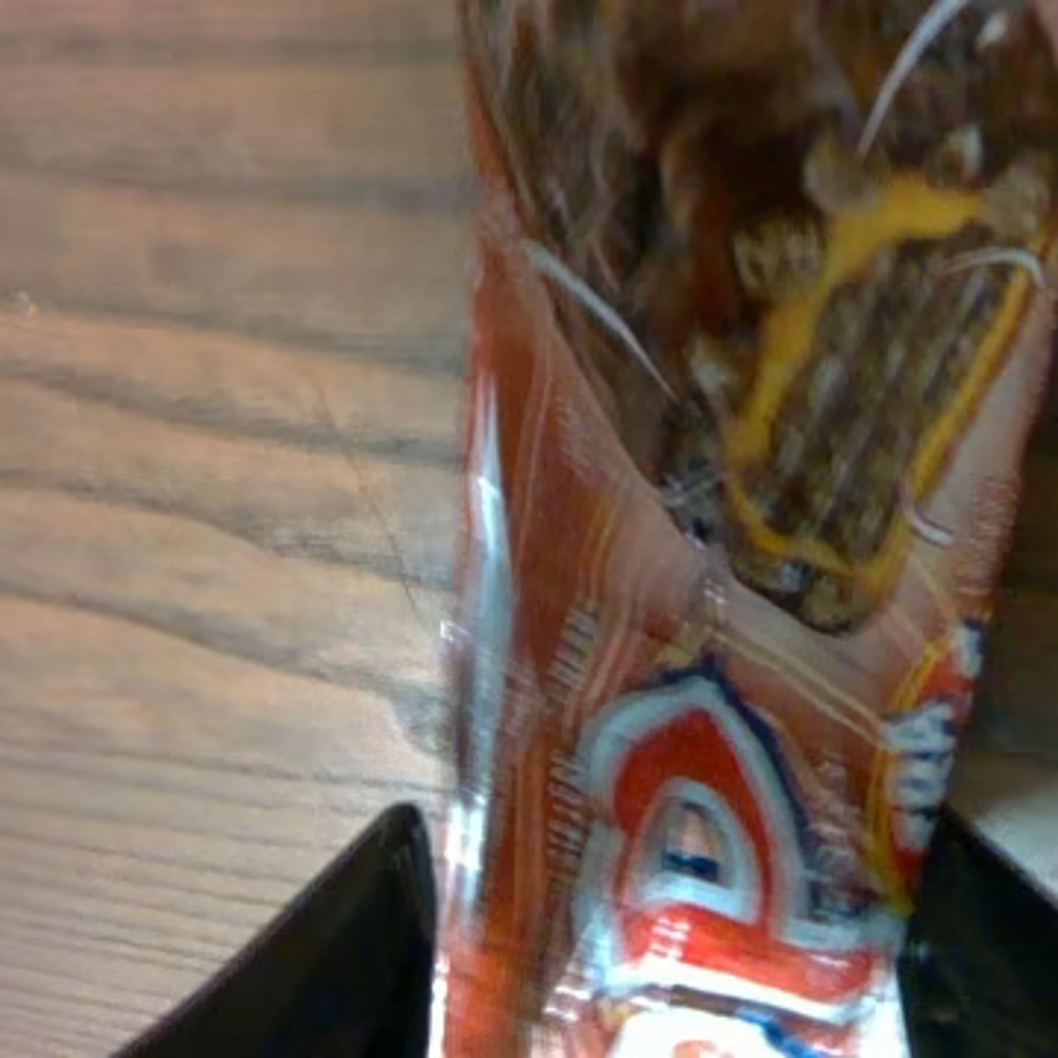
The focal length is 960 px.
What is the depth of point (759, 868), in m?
0.073
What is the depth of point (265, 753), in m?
0.113
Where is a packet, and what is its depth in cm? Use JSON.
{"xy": [789, 171], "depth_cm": 5.9}
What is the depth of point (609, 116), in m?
0.061
